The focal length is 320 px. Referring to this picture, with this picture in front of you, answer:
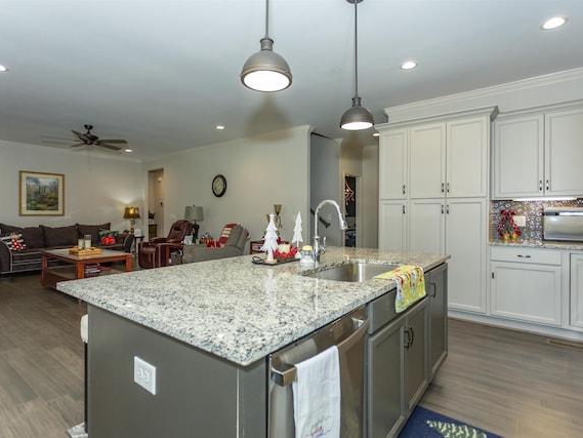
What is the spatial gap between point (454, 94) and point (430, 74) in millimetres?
752

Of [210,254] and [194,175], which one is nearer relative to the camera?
[210,254]

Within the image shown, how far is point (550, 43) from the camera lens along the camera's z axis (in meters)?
2.70

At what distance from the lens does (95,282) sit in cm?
153

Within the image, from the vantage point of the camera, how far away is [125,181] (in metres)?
8.39

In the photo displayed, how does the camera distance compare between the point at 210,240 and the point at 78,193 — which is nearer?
the point at 210,240

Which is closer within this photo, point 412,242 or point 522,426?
point 522,426

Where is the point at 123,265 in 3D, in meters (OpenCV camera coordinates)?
(-3.71, 1.02, 7.15)

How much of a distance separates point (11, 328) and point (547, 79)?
20.0 feet

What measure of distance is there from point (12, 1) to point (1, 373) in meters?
2.65

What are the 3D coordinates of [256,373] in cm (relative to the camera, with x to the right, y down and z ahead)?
(-9, 41, 86)

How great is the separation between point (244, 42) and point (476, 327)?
3.64 m

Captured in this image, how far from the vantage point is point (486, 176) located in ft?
11.4

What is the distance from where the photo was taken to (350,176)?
7.25 meters

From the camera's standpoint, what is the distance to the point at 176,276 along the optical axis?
1693 millimetres

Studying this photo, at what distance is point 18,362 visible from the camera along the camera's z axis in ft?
8.54

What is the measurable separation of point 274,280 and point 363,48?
2233 mm

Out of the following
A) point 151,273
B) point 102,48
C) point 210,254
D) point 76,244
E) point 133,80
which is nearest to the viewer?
point 151,273

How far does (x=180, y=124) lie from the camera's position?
5.33 metres

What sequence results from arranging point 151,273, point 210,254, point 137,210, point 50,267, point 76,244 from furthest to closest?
point 137,210
point 76,244
point 50,267
point 210,254
point 151,273

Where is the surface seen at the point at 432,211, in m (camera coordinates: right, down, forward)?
(1.69, -0.08, 3.86)

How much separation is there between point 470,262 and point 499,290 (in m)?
0.39

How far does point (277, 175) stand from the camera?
5.78 meters
